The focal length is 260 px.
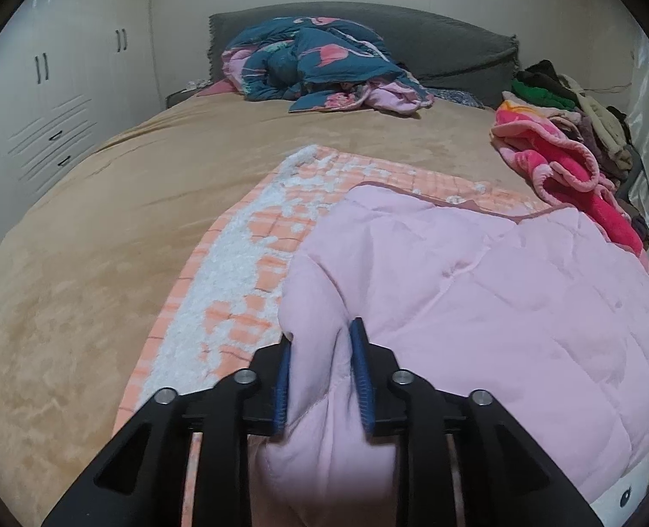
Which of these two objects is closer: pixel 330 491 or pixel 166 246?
pixel 330 491

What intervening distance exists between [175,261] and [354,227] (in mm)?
224

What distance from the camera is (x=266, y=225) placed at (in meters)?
0.316

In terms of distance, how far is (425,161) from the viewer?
48.8 centimetres

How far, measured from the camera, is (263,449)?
2.94 inches

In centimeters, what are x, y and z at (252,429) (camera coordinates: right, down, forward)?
(-2.0, 4.7, 6.2)

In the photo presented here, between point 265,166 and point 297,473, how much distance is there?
0.465 m

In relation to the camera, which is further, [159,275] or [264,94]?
[264,94]

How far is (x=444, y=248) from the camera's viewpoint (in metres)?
0.167

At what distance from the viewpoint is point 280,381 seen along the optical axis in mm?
78

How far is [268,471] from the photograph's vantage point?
0.233 feet

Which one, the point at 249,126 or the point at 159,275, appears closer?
the point at 159,275

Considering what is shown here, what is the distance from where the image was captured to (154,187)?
0.419m

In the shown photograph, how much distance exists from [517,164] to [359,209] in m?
0.607

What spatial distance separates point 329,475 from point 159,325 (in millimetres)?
218

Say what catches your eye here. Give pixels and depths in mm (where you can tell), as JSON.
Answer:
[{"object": "pink quilted garment", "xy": [473, 291], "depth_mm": 145}, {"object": "hot-pink fleece", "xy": [554, 170]}, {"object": "bed", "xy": [87, 248]}, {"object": "orange checked blanket", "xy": [237, 265], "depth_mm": 268}]

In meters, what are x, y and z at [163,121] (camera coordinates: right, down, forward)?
(-0.647, -0.572, 0.808)

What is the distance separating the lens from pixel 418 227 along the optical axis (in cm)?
18.2
